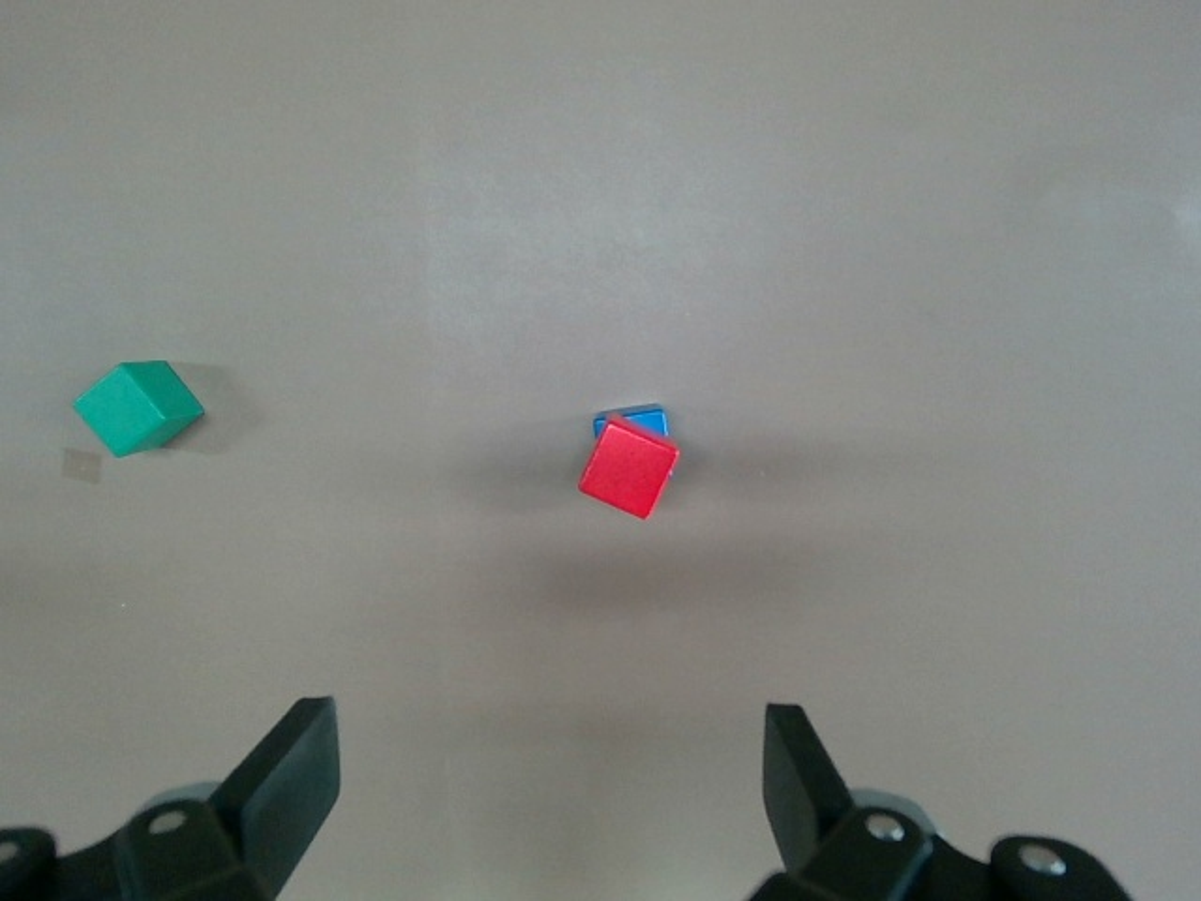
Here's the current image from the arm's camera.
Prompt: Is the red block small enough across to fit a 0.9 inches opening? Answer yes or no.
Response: No

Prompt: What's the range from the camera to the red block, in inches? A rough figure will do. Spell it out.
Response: Eighteen inches

